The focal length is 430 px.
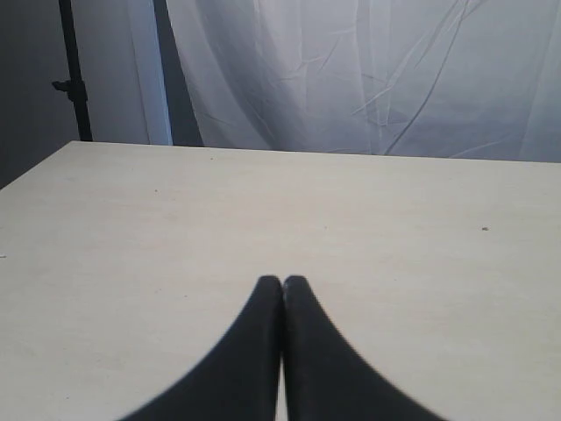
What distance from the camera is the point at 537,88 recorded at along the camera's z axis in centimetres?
72.9

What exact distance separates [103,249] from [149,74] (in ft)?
2.04

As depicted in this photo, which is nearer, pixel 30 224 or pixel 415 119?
pixel 30 224

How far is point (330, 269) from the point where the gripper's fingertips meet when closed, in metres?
0.32

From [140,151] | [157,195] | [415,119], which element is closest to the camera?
[157,195]

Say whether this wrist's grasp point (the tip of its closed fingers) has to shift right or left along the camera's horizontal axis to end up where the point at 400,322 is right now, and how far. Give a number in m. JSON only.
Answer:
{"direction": "right", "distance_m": 0.102}

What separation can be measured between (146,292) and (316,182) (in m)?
0.28

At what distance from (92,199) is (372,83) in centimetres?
50.6

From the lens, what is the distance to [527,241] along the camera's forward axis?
47.4 cm

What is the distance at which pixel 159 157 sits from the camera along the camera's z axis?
26.73 inches

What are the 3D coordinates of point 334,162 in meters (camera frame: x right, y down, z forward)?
(0.085, -0.043, 0.661)

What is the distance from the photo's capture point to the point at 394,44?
0.74 m

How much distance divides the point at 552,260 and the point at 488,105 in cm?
39.4

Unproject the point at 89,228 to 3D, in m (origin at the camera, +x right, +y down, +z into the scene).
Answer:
(-0.218, 0.043, 0.499)

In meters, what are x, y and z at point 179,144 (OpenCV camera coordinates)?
(-0.242, -0.113, 1.049)

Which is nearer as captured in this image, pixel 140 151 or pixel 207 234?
pixel 207 234

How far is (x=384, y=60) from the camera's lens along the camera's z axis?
0.76 meters

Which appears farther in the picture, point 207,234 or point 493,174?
point 493,174

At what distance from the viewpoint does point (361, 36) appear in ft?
2.43

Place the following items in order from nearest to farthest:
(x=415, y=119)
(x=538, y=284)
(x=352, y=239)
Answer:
(x=538, y=284) → (x=352, y=239) → (x=415, y=119)

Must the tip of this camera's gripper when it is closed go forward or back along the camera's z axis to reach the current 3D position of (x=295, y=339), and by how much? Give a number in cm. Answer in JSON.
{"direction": "back", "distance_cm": 3.6}

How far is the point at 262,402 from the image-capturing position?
6.2cm

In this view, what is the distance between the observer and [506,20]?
27.07 inches

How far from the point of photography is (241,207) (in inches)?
21.29

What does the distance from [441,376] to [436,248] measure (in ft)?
0.55

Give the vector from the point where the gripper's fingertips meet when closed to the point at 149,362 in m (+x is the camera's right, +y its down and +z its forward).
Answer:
(-0.101, 0.100, 0.215)

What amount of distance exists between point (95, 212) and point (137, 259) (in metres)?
0.12
